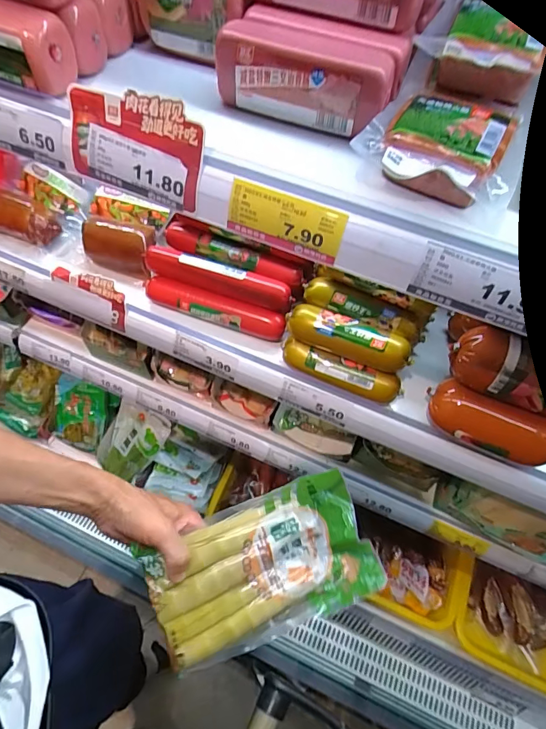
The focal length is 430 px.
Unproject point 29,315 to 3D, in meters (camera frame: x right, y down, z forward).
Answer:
(-0.457, -0.092, 0.798)

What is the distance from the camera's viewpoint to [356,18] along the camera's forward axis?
32.3cm

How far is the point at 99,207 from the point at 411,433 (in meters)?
0.507

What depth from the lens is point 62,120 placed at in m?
0.344

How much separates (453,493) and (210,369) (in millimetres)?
404

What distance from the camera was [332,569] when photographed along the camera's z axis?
440 millimetres

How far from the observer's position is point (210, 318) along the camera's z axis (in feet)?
1.742

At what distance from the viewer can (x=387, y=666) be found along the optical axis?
2.929 ft

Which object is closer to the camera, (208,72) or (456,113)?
(456,113)

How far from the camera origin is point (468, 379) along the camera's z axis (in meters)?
0.420

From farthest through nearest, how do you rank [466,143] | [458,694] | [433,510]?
[458,694]
[433,510]
[466,143]

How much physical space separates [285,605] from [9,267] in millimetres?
550

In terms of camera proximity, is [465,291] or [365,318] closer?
[465,291]

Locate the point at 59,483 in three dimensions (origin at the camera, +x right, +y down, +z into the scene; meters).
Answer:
(-0.210, 0.118, 0.421)

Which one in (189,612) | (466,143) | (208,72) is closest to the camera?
(466,143)

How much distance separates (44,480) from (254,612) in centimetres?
24.4

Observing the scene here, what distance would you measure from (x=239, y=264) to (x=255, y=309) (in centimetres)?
5.9

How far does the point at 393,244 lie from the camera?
30.0cm

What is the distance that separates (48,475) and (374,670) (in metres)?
0.833

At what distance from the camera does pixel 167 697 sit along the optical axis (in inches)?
40.99

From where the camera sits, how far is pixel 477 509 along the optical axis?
596mm

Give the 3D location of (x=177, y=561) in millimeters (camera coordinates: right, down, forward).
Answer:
(-94, 192, 417)

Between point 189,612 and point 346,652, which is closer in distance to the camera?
point 189,612
